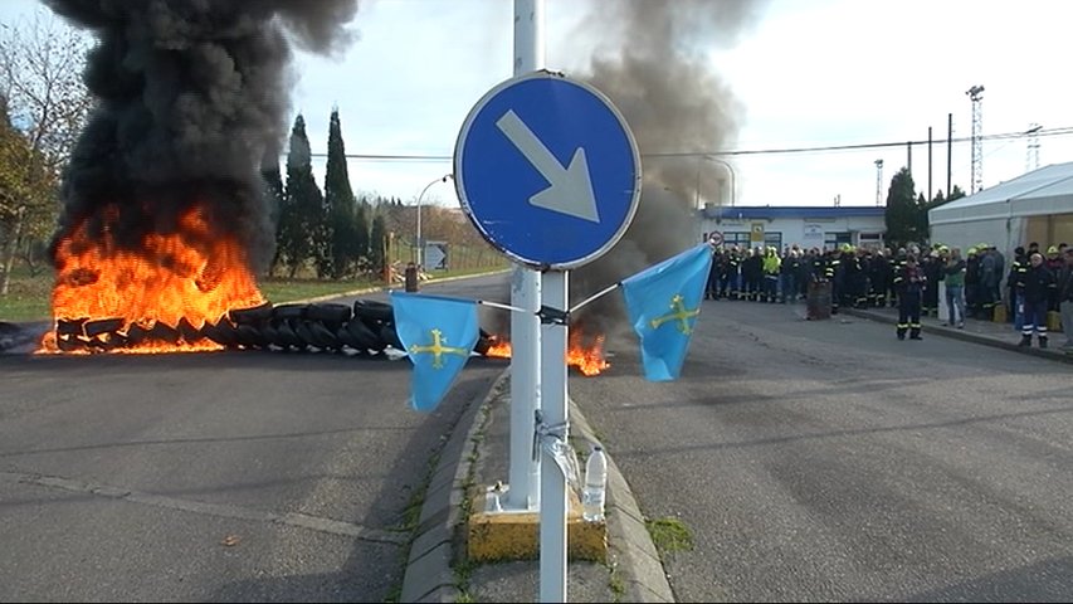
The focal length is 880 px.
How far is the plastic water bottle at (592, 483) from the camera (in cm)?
367.0
